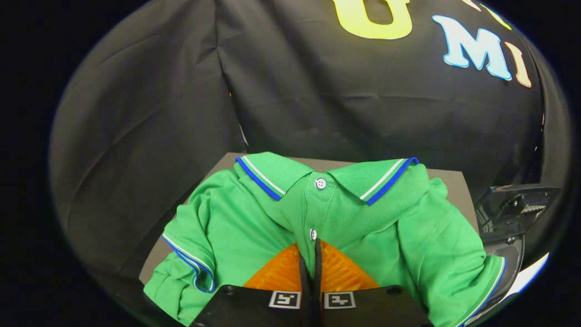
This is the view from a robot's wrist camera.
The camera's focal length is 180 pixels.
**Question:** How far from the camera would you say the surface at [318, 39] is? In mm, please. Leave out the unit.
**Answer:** 509

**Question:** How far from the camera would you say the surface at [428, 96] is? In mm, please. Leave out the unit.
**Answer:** 497

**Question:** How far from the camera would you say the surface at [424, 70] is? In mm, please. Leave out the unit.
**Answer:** 443

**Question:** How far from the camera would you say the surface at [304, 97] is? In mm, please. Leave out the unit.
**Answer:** 680

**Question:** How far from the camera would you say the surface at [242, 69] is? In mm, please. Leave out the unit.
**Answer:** 611

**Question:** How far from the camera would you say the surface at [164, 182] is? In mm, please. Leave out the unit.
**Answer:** 552

